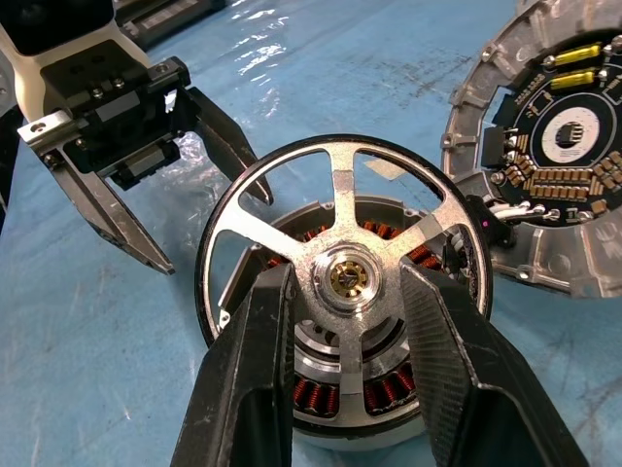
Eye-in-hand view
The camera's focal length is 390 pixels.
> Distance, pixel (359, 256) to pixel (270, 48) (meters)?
0.405
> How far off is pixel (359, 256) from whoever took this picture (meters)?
0.097
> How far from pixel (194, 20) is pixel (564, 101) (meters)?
0.675
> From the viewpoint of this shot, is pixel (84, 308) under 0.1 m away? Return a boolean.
false
